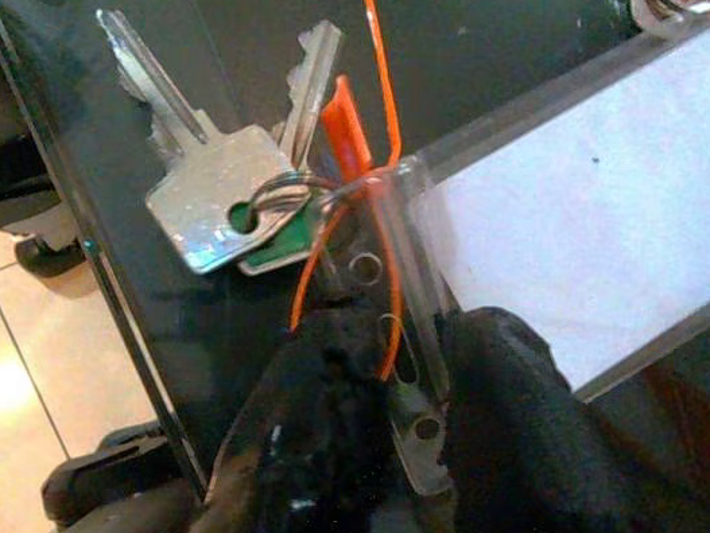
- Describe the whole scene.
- Black gripper fingers reach in from the bottom toward a clear plastic holder with a white insert, above a dark, glossy table. Metal keys on a ring and a thin orange cord are by the holder. A light tiled floor is visible at the left.
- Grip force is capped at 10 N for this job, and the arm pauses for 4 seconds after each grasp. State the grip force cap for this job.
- The grip force cap is 10 N.
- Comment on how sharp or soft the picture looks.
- The picture is somewhat soft and grainy, with fine details smeared.
- camera to the keys located at <229, 199> distance pls
Tell me briefly.
- 9.9 centimeters or so.
- Distance from the keys located at <229, 199> to the tag located at <590, 244>? Tell me briefly.
- Approximately 7.2 centimeters.
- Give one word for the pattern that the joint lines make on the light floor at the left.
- Grid
- Can you tell how far pixel <674, 281> is from the camera? Tell me briefly.
- 11.2 centimeters from the camera.
